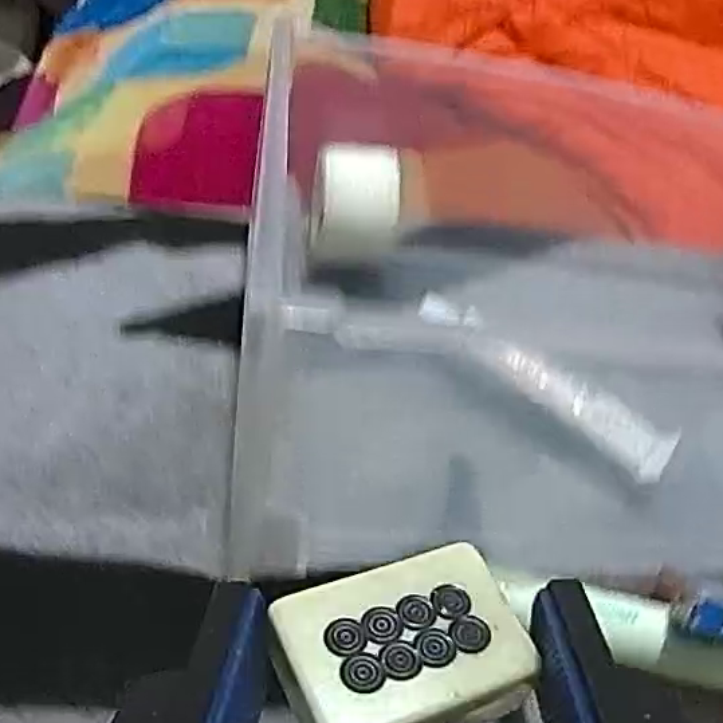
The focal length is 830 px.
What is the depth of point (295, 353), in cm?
13.7
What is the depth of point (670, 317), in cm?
30.3
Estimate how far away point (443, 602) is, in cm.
11.9
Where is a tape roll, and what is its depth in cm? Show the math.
Location: (353, 181)
Edges: (355, 144), (355, 262)
Apparent size = 262 - 144 = 118 px
Physical size: about 3.9 cm
Distance = focal length * physical size / apparent size = 830 * 3.9 / 118 = 27.4 cm
